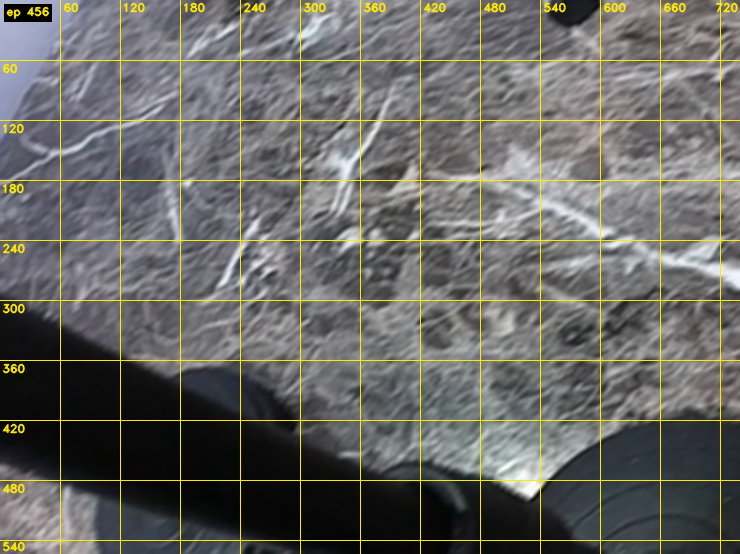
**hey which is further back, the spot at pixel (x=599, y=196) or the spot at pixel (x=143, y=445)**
spot at pixel (x=599, y=196)

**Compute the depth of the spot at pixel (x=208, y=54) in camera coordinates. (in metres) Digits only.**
0.509

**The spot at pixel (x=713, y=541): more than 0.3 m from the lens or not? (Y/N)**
N

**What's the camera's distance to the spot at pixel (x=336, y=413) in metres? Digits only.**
0.311

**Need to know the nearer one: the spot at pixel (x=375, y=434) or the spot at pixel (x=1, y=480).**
spot at pixel (x=375, y=434)

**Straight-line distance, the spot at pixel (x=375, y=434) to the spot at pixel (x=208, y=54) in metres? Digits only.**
0.316

